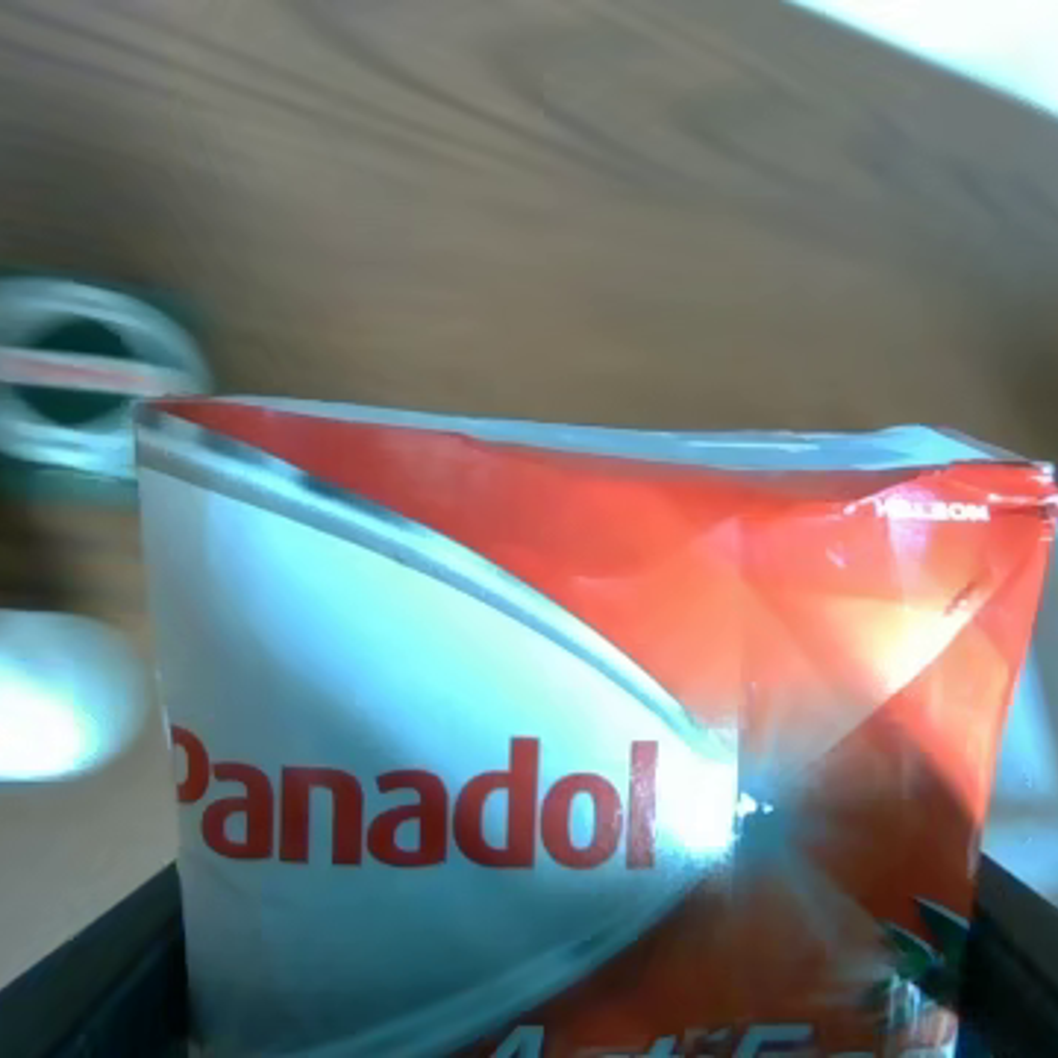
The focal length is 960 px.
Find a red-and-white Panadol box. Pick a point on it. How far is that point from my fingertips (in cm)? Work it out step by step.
Where the fingertips would meet: pixel (540, 869), depth ~ 9.5 cm
Red-and-white Panadol box: pixel (586, 671), depth ~ 6.8 cm
Forward = object depth - fingertip depth = 6.8 - 9.5 = -2.7 cm
Right of the fingertips ~ 0.4 cm
Down from the fingertips ~ -2.4 cm
Total distance = sqrt(forward**2 + right**2 + down**2) = sqrt((-2.7)**2 + 0.4**2 + (-2.4)**2) = 3.6 cm
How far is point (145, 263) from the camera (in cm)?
31.1
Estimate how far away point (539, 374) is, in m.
0.387
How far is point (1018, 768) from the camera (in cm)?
49.4
